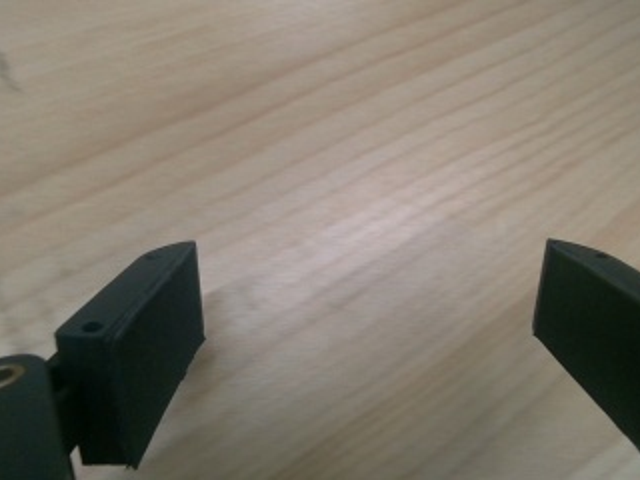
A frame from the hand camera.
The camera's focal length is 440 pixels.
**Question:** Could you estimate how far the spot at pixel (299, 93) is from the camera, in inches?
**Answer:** approx. 5.8 inches

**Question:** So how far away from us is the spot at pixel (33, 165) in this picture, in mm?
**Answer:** approx. 128 millimetres

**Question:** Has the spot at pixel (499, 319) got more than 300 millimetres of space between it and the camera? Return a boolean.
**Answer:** false

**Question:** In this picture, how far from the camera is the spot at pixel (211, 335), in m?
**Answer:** approx. 0.118 metres

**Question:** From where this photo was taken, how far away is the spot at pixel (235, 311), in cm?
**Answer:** approx. 12.0 centimetres

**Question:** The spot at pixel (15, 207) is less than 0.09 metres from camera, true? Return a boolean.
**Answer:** false

